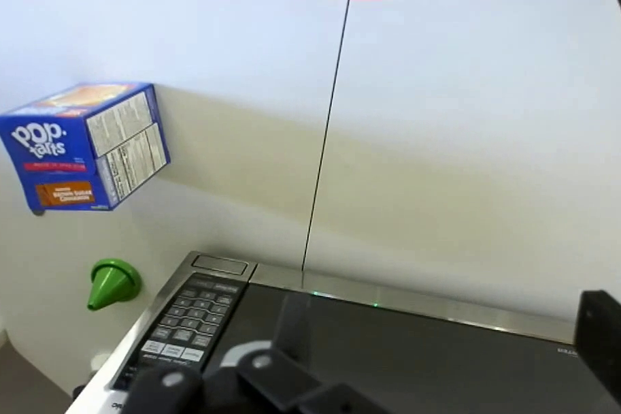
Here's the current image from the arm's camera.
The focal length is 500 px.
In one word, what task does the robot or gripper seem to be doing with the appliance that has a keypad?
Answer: unclear
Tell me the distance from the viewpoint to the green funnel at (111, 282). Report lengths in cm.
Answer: 72
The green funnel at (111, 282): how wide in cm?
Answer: 7
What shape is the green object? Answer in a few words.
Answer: cone-shaped
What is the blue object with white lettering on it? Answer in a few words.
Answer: a Pop-Tarts box
